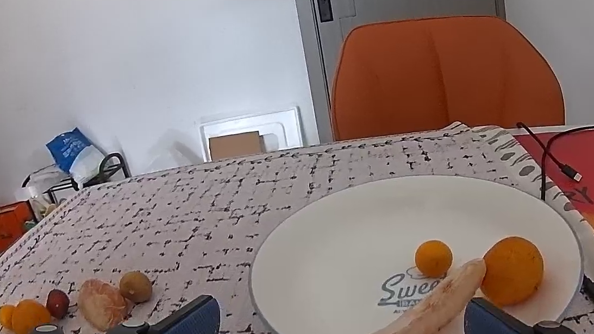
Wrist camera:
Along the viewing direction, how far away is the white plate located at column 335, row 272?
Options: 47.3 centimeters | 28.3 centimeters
28.3 centimeters
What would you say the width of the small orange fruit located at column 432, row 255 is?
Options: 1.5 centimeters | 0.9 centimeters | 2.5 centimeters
2.5 centimeters
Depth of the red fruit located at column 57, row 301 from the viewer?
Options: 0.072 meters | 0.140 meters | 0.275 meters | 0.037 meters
0.275 meters
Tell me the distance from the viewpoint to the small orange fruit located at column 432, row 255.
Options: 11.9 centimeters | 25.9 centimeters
25.9 centimeters
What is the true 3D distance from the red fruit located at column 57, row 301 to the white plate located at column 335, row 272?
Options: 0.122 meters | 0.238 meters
0.238 meters
